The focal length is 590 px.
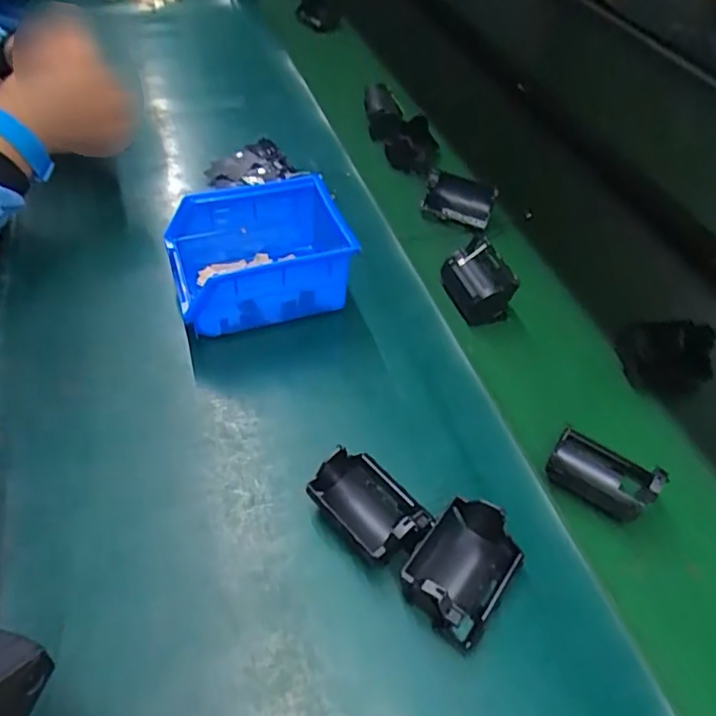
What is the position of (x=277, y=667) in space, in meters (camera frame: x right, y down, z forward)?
(-0.043, 0.168, 0.322)

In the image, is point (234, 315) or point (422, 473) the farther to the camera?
point (234, 315)

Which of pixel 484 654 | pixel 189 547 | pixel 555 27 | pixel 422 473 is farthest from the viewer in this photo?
pixel 555 27

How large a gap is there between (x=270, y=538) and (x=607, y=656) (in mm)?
207

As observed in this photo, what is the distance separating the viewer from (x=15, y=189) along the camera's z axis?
0.504 metres

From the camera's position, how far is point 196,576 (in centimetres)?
35.4

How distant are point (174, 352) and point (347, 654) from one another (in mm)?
262

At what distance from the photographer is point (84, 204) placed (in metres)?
0.605

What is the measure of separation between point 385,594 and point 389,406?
0.140 m

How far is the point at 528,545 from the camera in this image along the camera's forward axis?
1.207ft

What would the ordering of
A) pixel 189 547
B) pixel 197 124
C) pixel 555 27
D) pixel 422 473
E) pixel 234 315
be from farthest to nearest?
pixel 555 27 > pixel 197 124 > pixel 234 315 > pixel 422 473 > pixel 189 547

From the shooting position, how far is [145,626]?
33.3 centimetres

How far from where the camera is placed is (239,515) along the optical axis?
37.9 cm

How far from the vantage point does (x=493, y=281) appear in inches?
19.69

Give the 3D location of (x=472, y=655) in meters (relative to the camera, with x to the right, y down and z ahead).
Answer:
(0.064, 0.166, 0.331)

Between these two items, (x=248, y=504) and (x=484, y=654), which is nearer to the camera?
(x=484, y=654)

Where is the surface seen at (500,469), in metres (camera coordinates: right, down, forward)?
(0.097, 0.076, 0.405)

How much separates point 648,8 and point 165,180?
3.441 ft

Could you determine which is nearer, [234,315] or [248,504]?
[248,504]

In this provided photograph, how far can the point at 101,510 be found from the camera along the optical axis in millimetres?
378

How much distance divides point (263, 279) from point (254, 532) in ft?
0.599

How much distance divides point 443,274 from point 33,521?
37.0cm

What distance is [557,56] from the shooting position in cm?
118.3
